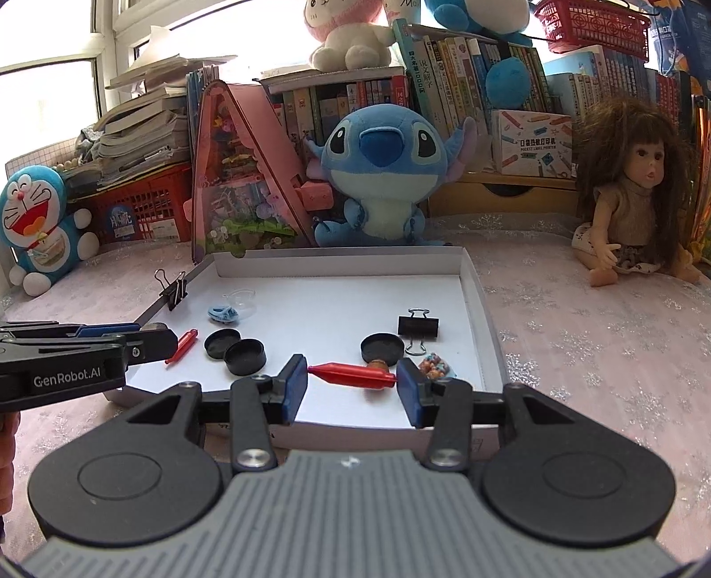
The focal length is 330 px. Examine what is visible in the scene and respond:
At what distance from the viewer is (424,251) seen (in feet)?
1.13

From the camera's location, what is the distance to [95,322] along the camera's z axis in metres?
0.32

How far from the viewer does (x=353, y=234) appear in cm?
37.6

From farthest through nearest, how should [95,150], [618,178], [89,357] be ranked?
[95,150]
[618,178]
[89,357]

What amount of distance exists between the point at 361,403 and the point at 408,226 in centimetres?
21.9

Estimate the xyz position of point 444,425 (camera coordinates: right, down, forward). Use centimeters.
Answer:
(2.1, 3.3, 6.9)

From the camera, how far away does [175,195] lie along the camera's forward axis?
0.48m

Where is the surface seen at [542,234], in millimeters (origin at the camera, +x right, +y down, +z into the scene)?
(266, -67, 403)

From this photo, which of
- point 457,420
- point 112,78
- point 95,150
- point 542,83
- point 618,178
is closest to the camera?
point 457,420

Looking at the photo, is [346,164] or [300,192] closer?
[346,164]

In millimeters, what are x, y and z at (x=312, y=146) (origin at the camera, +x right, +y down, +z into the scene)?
(-52, -183, 417)

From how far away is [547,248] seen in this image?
38.5 centimetres

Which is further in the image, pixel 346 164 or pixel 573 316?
pixel 346 164

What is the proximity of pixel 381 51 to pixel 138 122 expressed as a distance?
0.42 metres

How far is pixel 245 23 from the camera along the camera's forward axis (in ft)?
1.73

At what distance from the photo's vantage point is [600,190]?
323 millimetres

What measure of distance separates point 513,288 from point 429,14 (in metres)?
0.44

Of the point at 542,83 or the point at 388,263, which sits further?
the point at 542,83

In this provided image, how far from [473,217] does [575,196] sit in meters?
0.17

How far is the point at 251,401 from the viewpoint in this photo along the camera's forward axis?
8.0 cm

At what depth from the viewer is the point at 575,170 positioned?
38.8 cm

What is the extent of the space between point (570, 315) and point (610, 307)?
0.06 m

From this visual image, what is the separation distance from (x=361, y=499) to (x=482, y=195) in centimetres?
45.4
